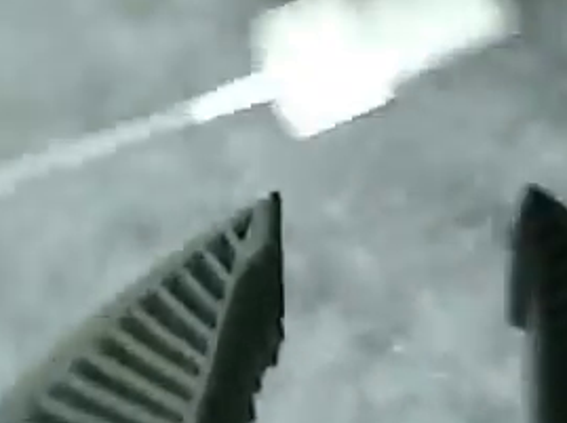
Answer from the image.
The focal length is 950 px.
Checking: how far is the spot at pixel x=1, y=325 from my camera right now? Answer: 0.209 m
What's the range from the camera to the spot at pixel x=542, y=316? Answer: 0.105 m
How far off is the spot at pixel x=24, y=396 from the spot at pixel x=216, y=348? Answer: 0.019 m
